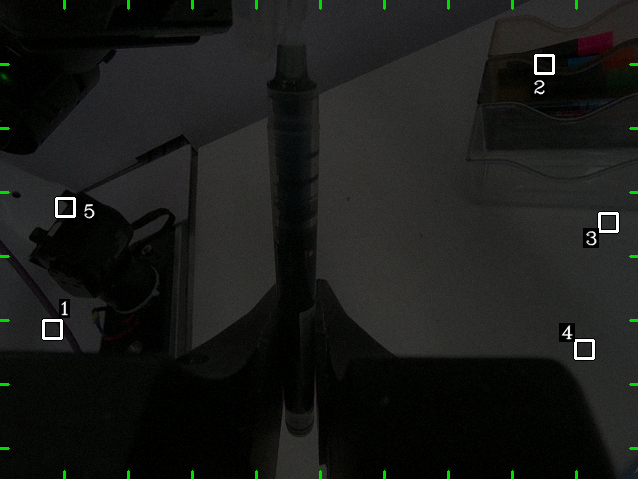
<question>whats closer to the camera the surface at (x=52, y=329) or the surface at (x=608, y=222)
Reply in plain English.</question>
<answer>Going with the surface at (x=608, y=222).</answer>
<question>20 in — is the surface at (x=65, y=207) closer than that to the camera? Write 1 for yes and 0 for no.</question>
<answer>1</answer>
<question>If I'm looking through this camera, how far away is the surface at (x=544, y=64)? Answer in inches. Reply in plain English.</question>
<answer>16.3 in.</answer>
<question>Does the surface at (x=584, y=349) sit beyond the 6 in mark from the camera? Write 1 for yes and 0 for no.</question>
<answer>1</answer>
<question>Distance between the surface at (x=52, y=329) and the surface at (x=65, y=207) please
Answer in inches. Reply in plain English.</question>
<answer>Around 9.3 in, point to point.</answer>
